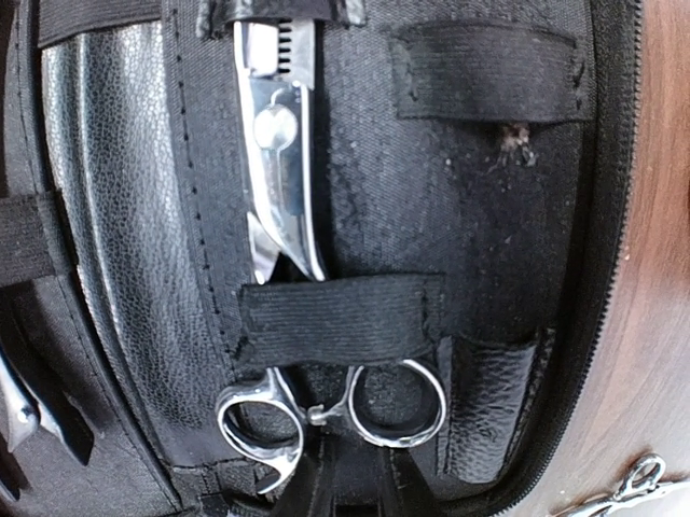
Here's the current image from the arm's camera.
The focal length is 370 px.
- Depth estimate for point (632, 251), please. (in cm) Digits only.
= 8.2
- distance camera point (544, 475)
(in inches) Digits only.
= 4.5
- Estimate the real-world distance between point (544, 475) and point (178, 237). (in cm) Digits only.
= 15.3
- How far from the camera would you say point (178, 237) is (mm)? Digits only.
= 67
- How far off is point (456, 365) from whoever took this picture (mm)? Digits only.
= 78
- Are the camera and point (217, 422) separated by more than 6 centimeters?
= yes
